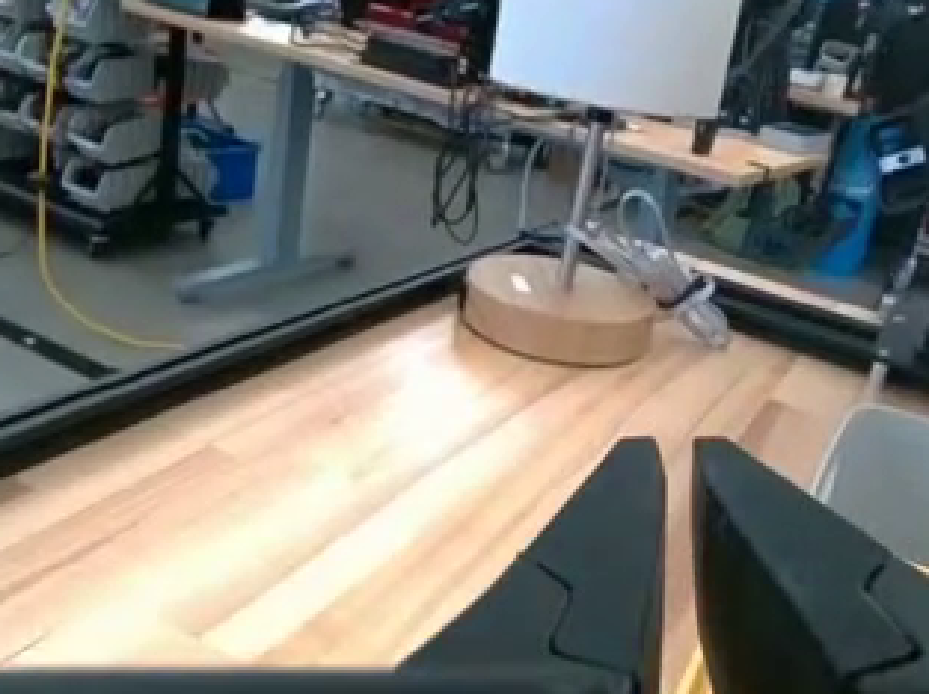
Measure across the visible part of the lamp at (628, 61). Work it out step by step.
Actual span ≈ 14.8 cm
Opposite edges: (497, 35), (724, 81)
Span in pixels = √((724 - 497)² + (81 - 35)²) = 232 px
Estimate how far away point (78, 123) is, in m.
2.77
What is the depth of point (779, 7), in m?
3.08
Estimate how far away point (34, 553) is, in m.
0.36
